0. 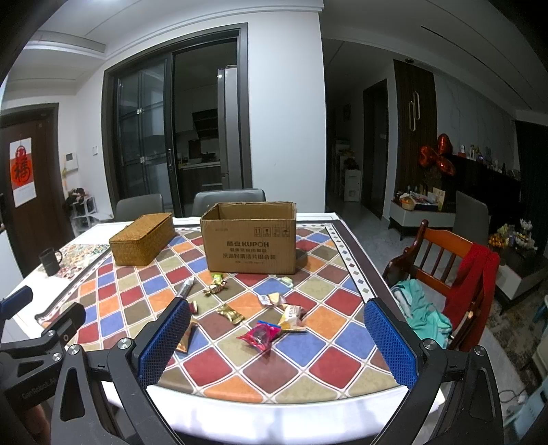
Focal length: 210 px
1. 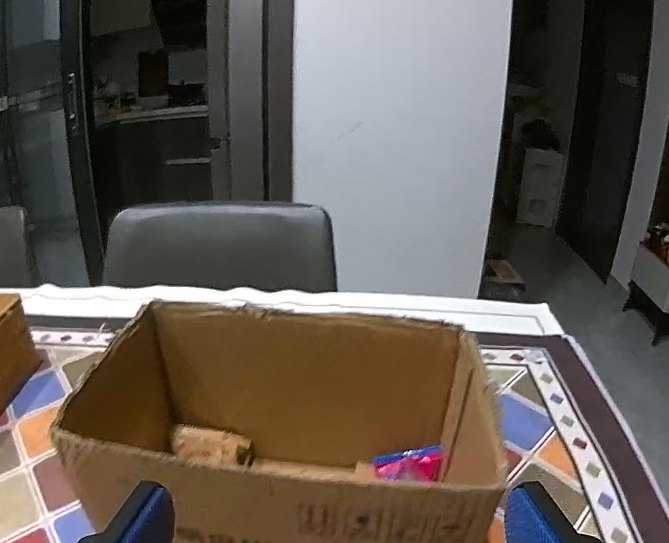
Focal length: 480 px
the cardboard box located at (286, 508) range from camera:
19.9 cm
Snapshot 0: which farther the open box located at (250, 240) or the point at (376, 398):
the open box located at (250, 240)
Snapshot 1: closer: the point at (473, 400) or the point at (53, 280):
the point at (473, 400)
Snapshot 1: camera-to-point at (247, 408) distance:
36.0 cm
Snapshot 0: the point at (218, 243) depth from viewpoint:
50.3 cm
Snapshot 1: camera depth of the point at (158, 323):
33.7 cm
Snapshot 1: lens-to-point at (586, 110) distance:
284.2 cm
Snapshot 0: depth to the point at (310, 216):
92.4 cm
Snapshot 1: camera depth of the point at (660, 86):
191.9 cm
